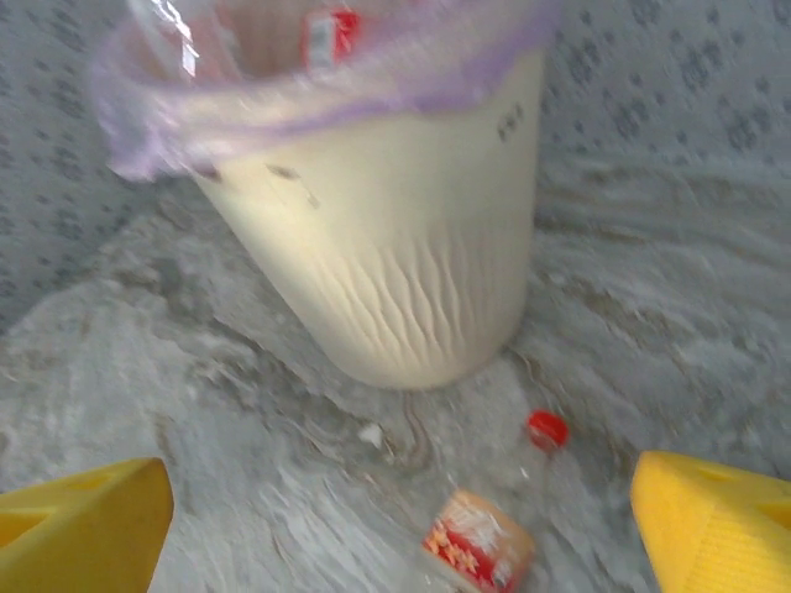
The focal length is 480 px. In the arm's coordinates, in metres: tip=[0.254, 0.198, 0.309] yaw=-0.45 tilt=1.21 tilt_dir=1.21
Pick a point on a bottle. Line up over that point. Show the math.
Bottle: pixel (478, 544)
Going straight down, the gripper lands: below the image
Error right in the image ≈ -0.004 m
Error up in the image ≈ 0.052 m
Image right, in the arm's axes = (cos(yaw), sin(yaw)) = (cos(-0.45), sin(-0.45)) = (0.900, -0.435)
Image up, in the arm's axes = (-sin(yaw), cos(yaw)) = (0.435, 0.900)
Move = error right × image right + error up × image up = -0.004 × (0.900, -0.435) + 0.052 × (0.435, 0.900) = (0.019, 0.049) m
Target = tip + move = (0.254, 0.198) + (0.019, 0.049) = (0.273, 0.247) m
Distance to move = √(0.019² + 0.049²) = 0.053 m
Lined up to begin with (within 0.02 m)? 0.053 ≥ 0.02, so no
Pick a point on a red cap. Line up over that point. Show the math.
Red cap: pixel (548, 429)
Going straight down, the gripper lands: below the image
Error right in the image ≈ 0.053 m
Error up in the image ≈ 0.132 m
Image right, in the arm's axes = (cos(yaw), sin(yaw)) = (cos(-0.45), sin(-0.45)) = (0.900, -0.435)
Image up, in the arm's axes = (-sin(yaw), cos(yaw)) = (0.435, 0.900)
Move = error right × image right + error up × image up = 0.053 × (0.900, -0.435) + 0.132 × (0.435, 0.900) = (0.105, 0.096) m
Target = tip + move = (0.254, 0.198) + (0.105, 0.096) = (0.359, 0.294) m
Distance to move = √(0.105² + 0.096²) = 0.142 m
Lined up to begin with (within 0.02 m)? 0.142 ≥ 0.02, so no
